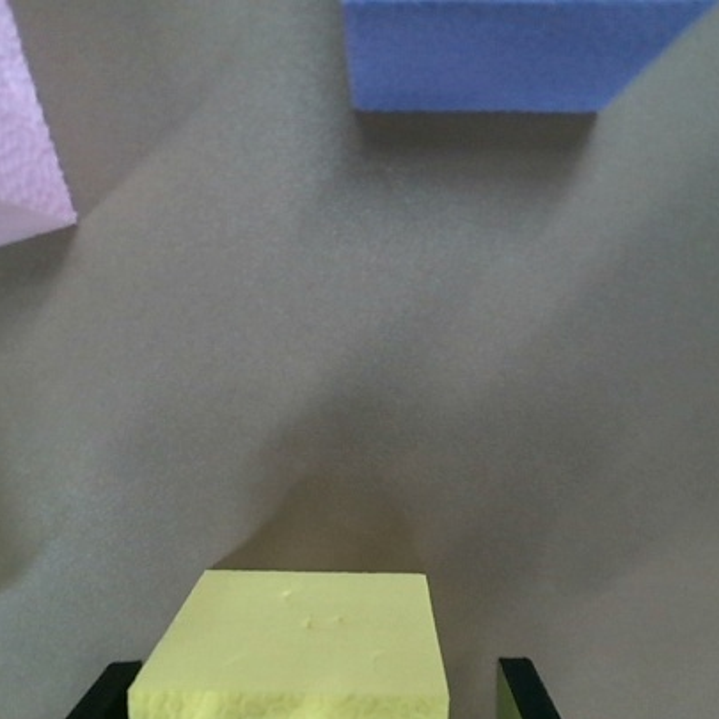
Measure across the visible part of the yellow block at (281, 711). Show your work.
Actual size ≈ 5.7 cm
Edges: (130, 711), (446, 711)
Size in the image = 446 - 130 = 316 px
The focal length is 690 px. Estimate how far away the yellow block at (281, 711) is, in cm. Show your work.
Depth = focal length * actual size / size in the image = 690 * 5.7 / 316 = 12.4 cm
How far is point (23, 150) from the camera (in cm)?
15.1
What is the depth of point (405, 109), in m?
0.16
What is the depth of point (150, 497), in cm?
18.2
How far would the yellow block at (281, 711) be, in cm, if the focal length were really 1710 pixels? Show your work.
Depth = focal length * actual size / size in the image = 1710 * 5.7 / 316 = 30.8 cm
